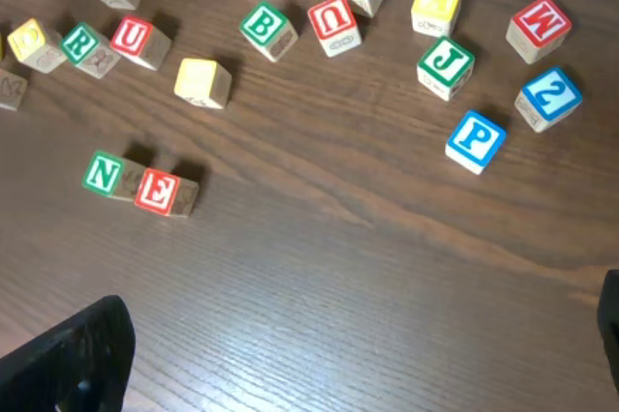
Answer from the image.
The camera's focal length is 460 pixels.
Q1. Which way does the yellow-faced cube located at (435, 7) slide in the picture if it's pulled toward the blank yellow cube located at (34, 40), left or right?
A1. left

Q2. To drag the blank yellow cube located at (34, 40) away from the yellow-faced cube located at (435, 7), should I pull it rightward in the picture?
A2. no

